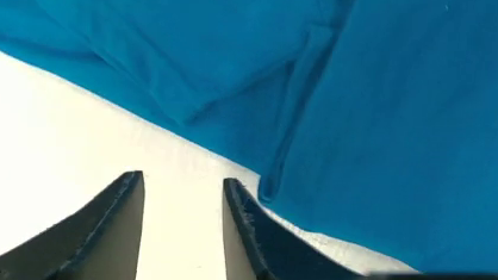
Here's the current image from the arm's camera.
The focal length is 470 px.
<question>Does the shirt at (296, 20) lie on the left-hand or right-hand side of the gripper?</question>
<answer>Right.</answer>
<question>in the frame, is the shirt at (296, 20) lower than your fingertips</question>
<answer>No.</answer>
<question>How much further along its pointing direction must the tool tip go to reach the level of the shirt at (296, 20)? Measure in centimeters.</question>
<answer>8.9 cm.</answer>
